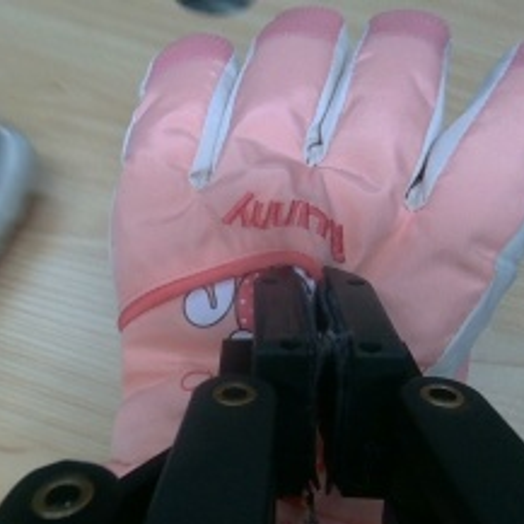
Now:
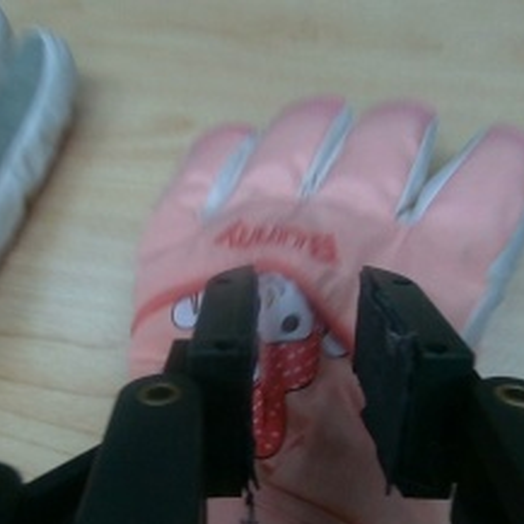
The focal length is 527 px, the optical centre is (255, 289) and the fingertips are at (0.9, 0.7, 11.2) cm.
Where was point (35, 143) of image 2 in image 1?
out of view
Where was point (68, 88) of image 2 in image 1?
[24, 185]
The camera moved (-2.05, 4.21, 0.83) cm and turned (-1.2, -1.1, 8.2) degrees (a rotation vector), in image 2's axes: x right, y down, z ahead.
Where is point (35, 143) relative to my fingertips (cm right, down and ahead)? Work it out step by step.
Match in image 1: out of view, so can't triangulate
Depth by eye ~ 17.7 cm
Right of the camera = (x - centre x) * depth / focal length = (35 - 255) * 17.7 / 527 = -7.4 cm
Down from the camera = (y - centre y) * depth / focal length = (143 - 289) * 17.7 / 527 = -4.9 cm
Offset = (right, down, depth) - fingertips = (-7.4, -4.9, 17.7) - (0.9, 0.7, 11.2) = (-8.3, -5.6, 6.5) cm
If I closed now, would that point be between the fingertips? no
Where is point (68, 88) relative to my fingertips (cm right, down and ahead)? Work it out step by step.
Match in image 1: (24, 185)
Lens distortion: small
Corrected for the turn = (24, 185) rotated by (1.2, 1.1, -8.2) degrees = (22, 208)
Parallax in y = 208 - 88 = 120 px
Pixels from centre = 208 - 289 = -81 px
Depth = (focal length * move down - pixels from centre * move ahead) / parallax = (527 * 4.21 - (-81) * 0.83) / 120 = (2218.67 - (-67.23)) / 120 = 2285.9 / 120 = 19.0 cm
Right of the camera = (x - centre x) * depth / focal length = (68 - 255) * 19.0 / 527 = -6.7 cm
Down from the camera = (y - centre y) * depth / focal length = (88 - 289) * 19.0 / 527 = -7.2 cm
Offset = (right, down, depth) - fingertips = (-6.7, -7.2, 19.0) - (0.9, 0.7, 11.2) = (-7.6, -7.9, 7.8) cm
If I closed now, would that point be between the fingertips? no
